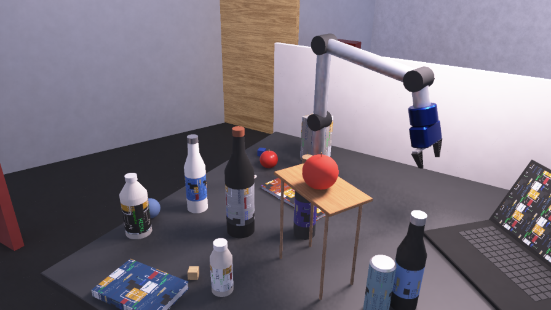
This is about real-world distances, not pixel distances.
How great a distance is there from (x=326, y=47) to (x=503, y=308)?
2.646ft

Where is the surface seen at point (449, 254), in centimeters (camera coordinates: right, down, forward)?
(43.9, 25.0, 108.4)

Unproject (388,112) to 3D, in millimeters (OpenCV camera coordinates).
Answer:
(403, -152, 1530)

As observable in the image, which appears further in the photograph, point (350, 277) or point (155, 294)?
point (350, 277)

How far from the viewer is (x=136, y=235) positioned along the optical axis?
1135 mm

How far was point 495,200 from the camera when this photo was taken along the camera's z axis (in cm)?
134.7

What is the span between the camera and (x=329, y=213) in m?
0.834

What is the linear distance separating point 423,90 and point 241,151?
486 millimetres

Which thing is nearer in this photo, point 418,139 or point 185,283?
point 185,283

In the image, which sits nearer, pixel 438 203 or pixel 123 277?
pixel 123 277

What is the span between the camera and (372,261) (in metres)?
0.867

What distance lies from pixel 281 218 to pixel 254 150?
0.660 meters

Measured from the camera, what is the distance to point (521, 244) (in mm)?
1124

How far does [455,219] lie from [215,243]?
726mm

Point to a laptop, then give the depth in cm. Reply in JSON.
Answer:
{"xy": [507, 246], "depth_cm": 111.5}

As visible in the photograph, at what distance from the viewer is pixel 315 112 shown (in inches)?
54.39

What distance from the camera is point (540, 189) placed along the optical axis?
1127mm

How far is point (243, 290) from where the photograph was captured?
3.206 ft

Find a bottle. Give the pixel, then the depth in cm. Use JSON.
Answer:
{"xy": [195, 178], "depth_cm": 120.7}
